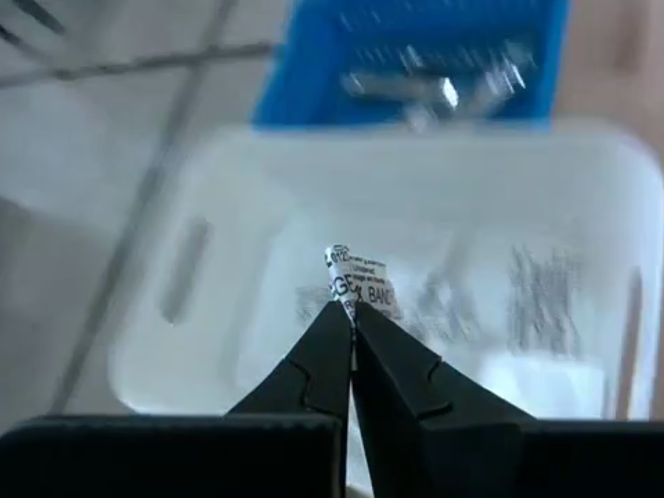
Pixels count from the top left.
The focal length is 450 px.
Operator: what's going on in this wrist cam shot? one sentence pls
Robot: A black gripper holds a small white printed packet or wrapper above a white tray, with a blurry blue bin behind it.
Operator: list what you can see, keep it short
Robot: Black gripper fingers, a white printed wrapper, a white tray with a few blurry items, a blue bin with shiny items in it, and a tiled floor.
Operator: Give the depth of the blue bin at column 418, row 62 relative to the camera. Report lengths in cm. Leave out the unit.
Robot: 27.6
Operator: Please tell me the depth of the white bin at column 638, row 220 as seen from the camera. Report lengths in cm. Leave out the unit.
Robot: 14.1
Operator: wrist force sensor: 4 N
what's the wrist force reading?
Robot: 4 N
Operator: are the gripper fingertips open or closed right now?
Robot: Closed, pinching something
